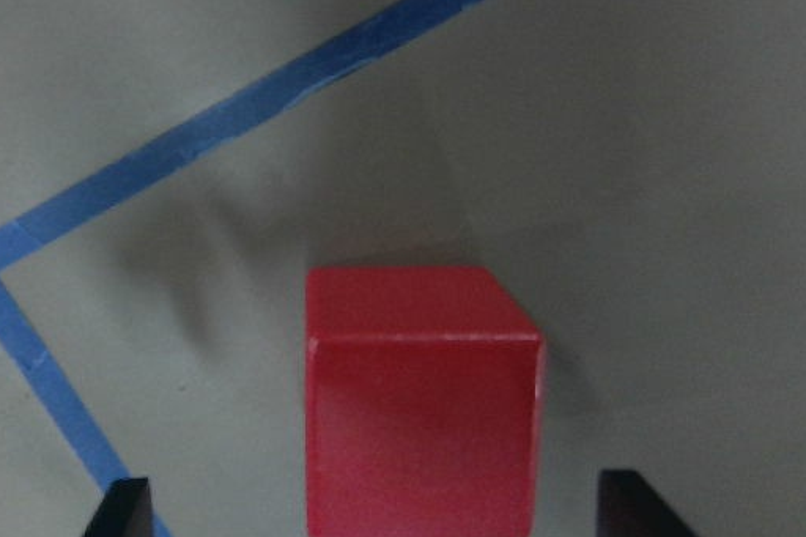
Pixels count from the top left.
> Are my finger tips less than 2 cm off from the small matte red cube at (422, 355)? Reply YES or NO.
NO.
